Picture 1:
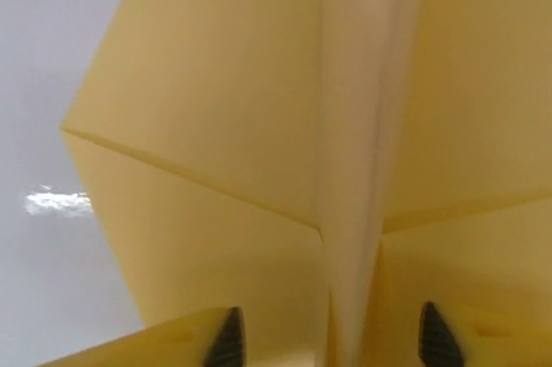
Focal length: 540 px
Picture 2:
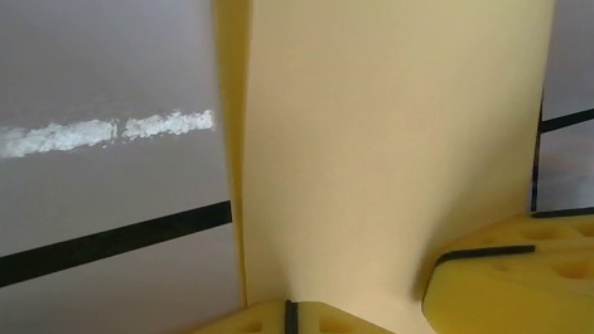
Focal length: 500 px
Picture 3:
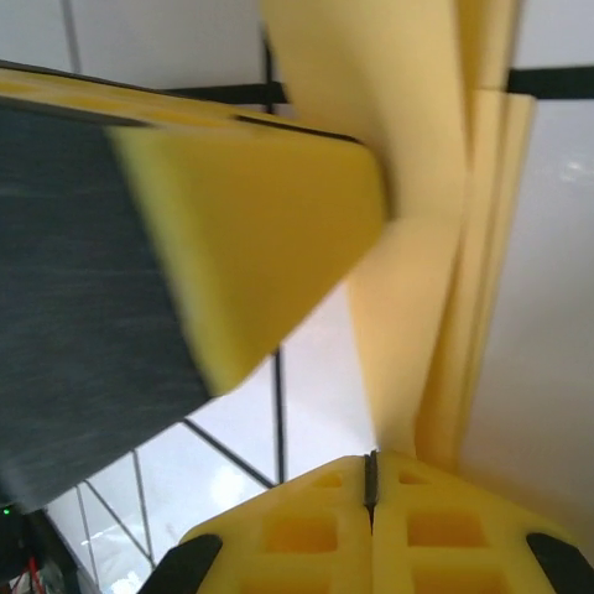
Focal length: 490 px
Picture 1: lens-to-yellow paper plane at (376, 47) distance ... 4.1 inches.
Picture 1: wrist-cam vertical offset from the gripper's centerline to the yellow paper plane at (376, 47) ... 1.6 inches up.
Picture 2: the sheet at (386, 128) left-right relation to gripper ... Right.
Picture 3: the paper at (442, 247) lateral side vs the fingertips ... Right.
